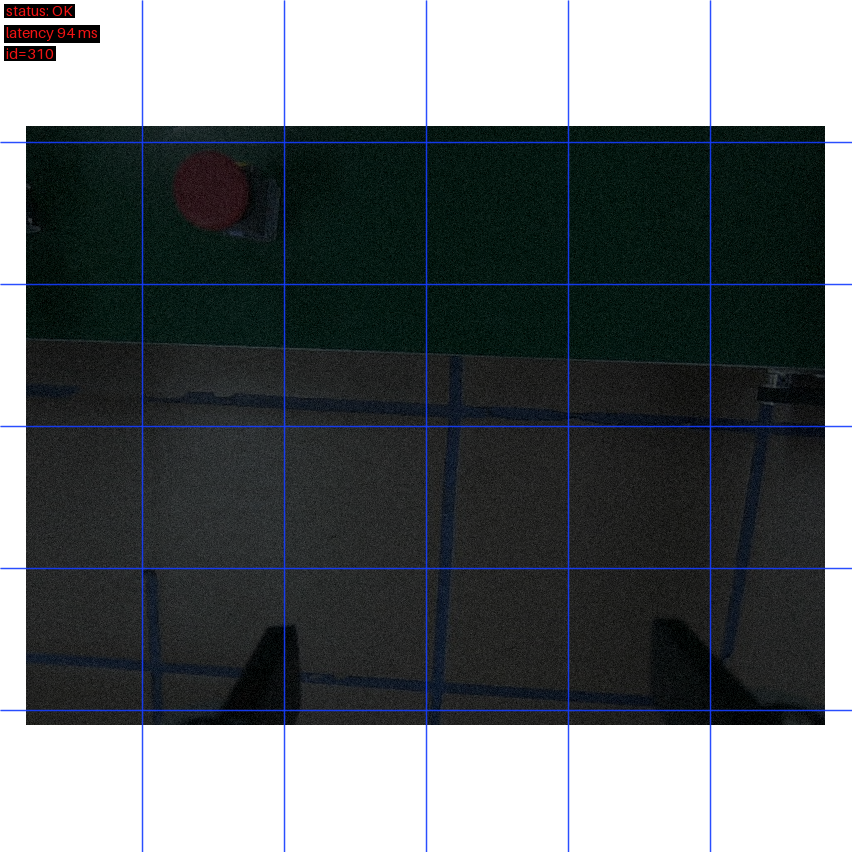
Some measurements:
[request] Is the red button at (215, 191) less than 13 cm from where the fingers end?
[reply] No
